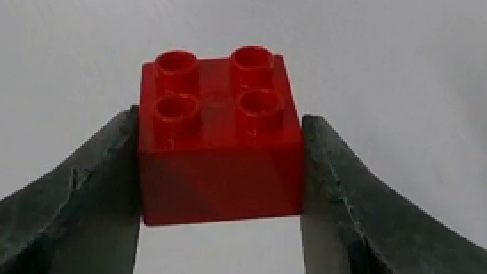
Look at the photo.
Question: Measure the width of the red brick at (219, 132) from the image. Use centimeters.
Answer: 3.0 cm.

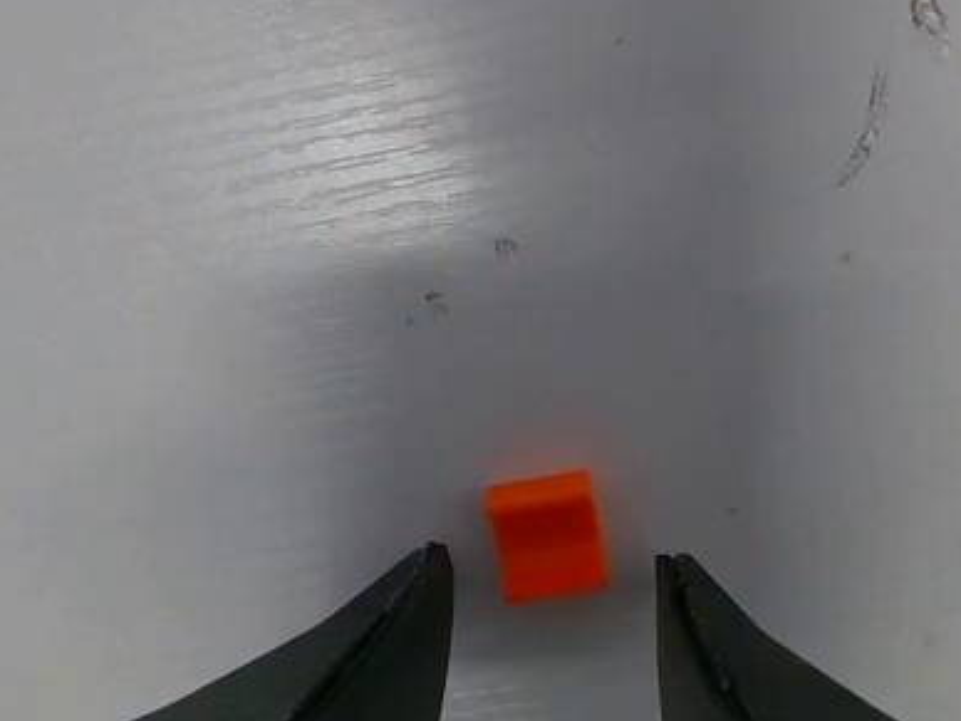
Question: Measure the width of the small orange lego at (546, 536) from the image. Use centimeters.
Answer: 1.7 cm.

